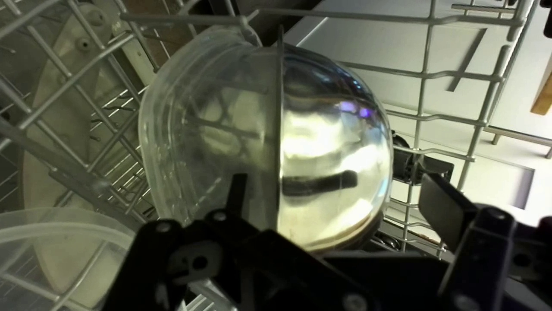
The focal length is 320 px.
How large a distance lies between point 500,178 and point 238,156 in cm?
51.5

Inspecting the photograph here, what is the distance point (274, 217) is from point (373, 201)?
0.08m

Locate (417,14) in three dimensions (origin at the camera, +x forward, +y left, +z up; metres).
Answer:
(0.883, -0.390, 0.395)

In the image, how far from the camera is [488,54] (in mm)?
706

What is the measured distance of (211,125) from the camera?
0.16 metres

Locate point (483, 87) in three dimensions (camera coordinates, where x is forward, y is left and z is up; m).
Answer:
(0.645, -0.418, 0.141)

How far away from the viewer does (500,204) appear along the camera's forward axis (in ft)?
1.57

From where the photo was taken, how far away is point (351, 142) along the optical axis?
17.9 cm

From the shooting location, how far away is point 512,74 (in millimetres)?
655

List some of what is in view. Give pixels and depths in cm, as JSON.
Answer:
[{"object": "silver bowl", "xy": [336, 143], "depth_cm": 17.3}, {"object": "rack", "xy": [480, 122], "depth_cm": 24.3}]

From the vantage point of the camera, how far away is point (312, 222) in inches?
6.89

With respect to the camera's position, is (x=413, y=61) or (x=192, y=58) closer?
(x=192, y=58)

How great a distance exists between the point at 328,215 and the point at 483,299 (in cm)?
11.1

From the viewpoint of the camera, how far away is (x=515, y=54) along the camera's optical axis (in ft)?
2.26

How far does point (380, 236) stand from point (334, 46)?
61.2 centimetres

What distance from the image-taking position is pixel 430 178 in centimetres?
15.1

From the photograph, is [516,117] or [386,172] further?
[516,117]

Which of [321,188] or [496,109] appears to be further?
[496,109]
